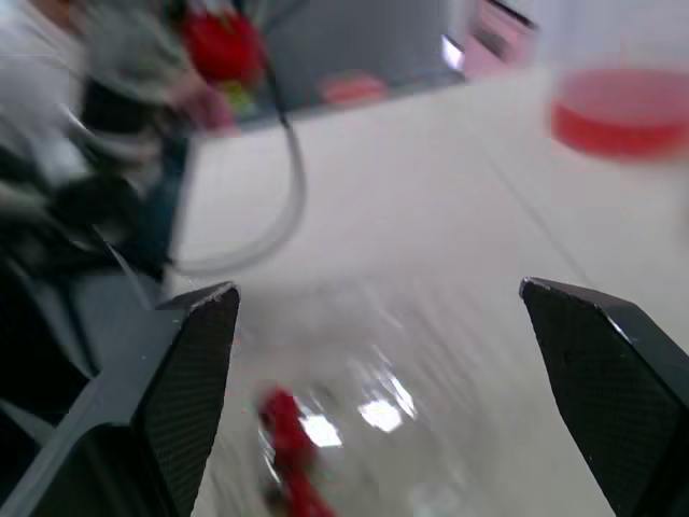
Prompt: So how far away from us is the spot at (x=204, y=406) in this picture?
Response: About 7.4 cm from the camera.

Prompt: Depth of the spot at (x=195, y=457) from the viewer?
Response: 7.0 cm or so.

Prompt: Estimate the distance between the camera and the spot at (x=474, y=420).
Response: 27.8 cm or so.

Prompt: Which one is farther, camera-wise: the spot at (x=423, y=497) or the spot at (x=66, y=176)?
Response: Probably the spot at (x=66, y=176).

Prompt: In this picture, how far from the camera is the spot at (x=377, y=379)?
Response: It's 31.2 cm away.

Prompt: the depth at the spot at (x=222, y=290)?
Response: Roughly 9.2 cm from the viewpoint.

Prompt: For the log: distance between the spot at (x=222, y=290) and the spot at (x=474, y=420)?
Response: That's roughly 23.9 cm.

